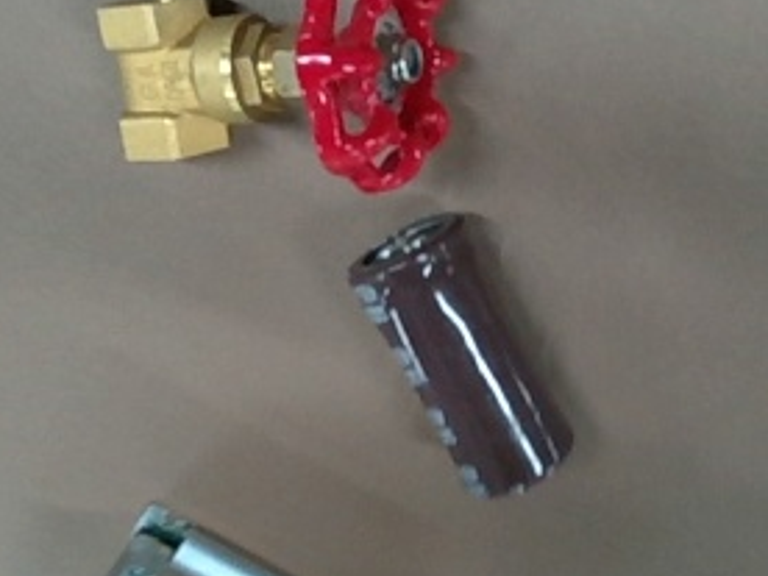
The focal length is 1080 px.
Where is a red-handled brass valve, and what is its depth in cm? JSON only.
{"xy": [207, 68], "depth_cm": 22.5}
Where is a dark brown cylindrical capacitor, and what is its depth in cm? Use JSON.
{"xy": [424, 279], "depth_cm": 24.0}
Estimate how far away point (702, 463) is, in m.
0.270
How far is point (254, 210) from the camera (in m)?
0.262
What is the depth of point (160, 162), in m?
0.261
